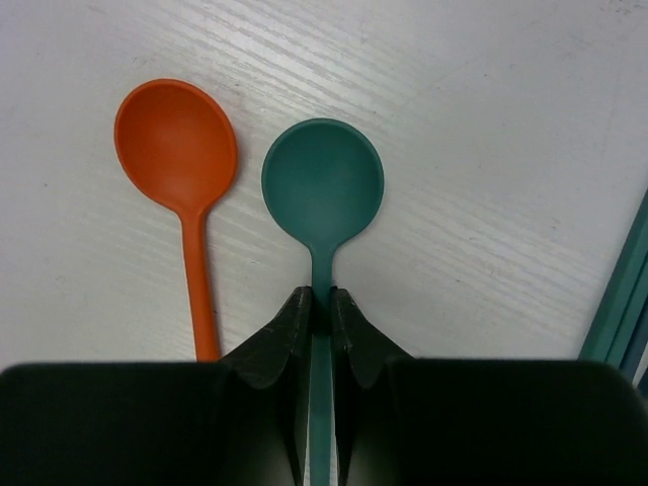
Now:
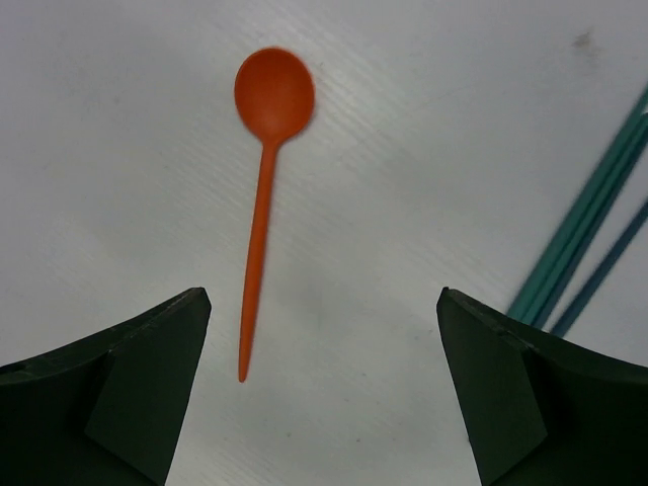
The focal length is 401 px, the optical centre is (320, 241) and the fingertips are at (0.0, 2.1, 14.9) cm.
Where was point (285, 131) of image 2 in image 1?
[207, 194]
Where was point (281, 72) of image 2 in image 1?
[178, 114]
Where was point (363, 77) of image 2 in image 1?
[303, 90]
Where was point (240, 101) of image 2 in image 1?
[131, 167]
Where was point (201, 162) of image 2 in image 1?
[105, 260]
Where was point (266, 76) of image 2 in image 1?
[158, 125]
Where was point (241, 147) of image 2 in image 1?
[153, 226]
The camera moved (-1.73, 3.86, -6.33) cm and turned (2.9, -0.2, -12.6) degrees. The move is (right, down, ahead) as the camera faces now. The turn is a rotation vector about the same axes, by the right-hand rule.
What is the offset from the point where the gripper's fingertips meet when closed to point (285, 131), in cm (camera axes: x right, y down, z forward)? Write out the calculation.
In image 1: (207, 194)
Lens distortion: small
Without the rotation = (207, 194) rotated by (-2.9, 0.2, 12.6) degrees = (220, 191)
Shift in x = 220 - 285 = -65 px
Pixels from centre = 220 - 320 = -100 px
Depth = (focal length * move right - pixels from centre * move ahead) / shift = (401 * (-1.73) - (-100) * (-6.33)) / (-65) = (-693.73 - 633) / (-65) = -1326.73 / (-65) = 20.4 cm
Right of the camera = (x - centre x) * depth / focal length = (285 - 320) * 20.4 / 401 = -1.8 cm
Down from the camera = (y - centre y) * depth / focal length = (131 - 241) * 20.4 / 401 = -5.6 cm
Offset = (right, down, depth) - fingertips = (-1.8, -5.6, 20.4) - (0.0, 2.1, 14.9) = (-1.8, -7.7, 5.5) cm
Is that point where the fingertips would close? no
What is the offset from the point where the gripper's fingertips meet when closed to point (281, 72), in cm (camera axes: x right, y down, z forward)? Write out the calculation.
In image 1: (178, 114)
Lens distortion: small
Without the rotation = (178, 114) rotated by (-2.9, 0.2, 12.6) degrees = (210, 109)
Shift in x = 210 - 281 = -71 px
Pixels from centre = 210 - 320 = -110 px
Depth = (focal length * move right - pixels from centre * move ahead) / shift = (401 * (-1.73) - (-110) * (-6.33)) / (-71) = (-693.73 - 696.3) / (-71) = -1390.03 / (-71) = 19.6 cm
Right of the camera = (x - centre x) * depth / focal length = (281 - 320) * 19.6 / 401 = -1.9 cm
Down from the camera = (y - centre y) * depth / focal length = (72 - 241) * 19.6 / 401 = -8.3 cm
Offset = (right, down, depth) - fingertips = (-1.9, -8.3, 19.6) - (0.0, 2.1, 14.9) = (-1.9, -10.4, 4.7) cm
Is that point where the fingertips would close? no
